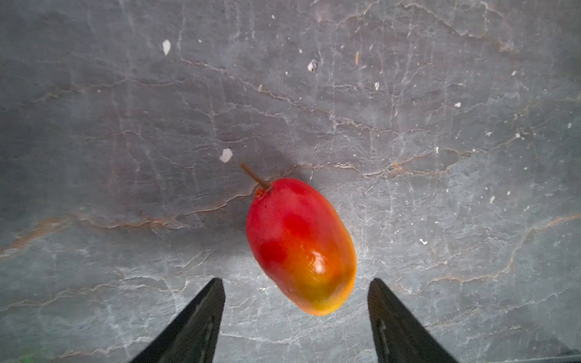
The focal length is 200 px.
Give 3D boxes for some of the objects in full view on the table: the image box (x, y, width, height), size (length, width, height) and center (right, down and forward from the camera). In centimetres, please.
red mango: [241, 163, 116, 153]; [7.0, 4.3, 5.1]; [-0.1, 2.1, 11.0] cm

